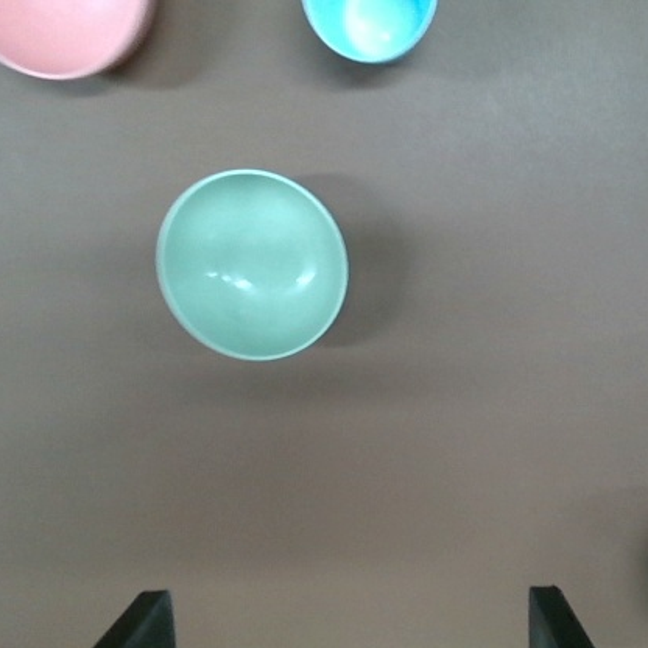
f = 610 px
> Figure out whether the green bowl at (253,257) lies left or right of the hand.
left
> Is the blue bowl at (363,30) at a distance of less than 20 centimeters from the tips of the gripper fingers? Write 1 for yes and 0 for no.
0
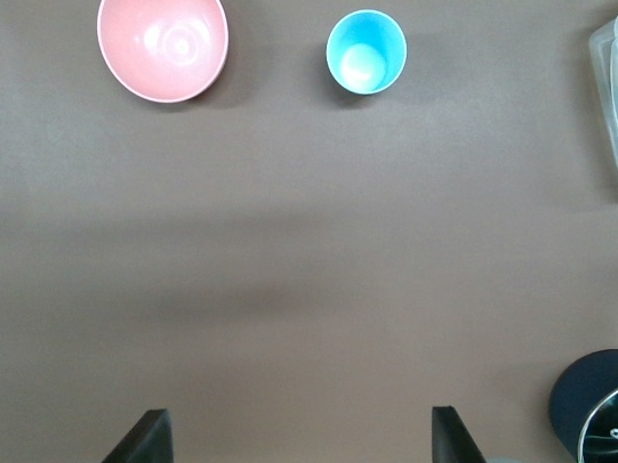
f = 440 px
> Figure out whether the blue bowl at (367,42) lies left or right of the hand.
right
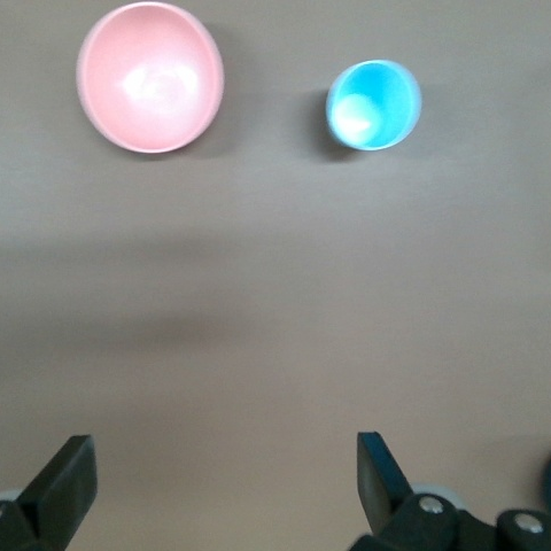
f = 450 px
> Figure out whether the blue bowl at (373,102) lies left or right of the hand.
right
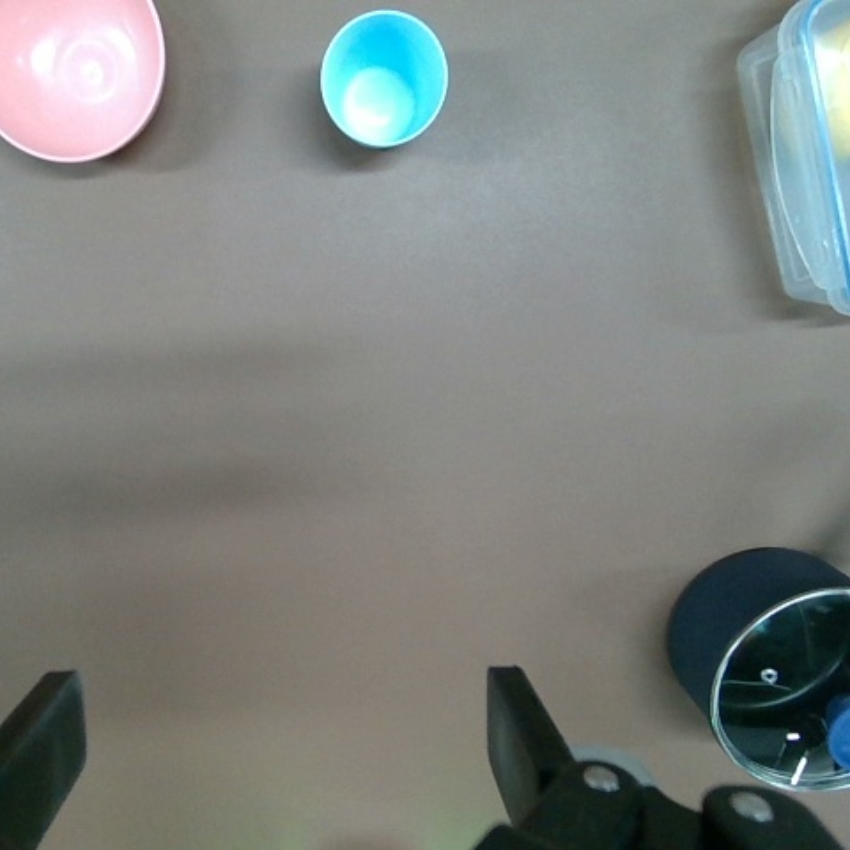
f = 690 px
> Figure out whether the blue bowl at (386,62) lies left or right of the hand.
right
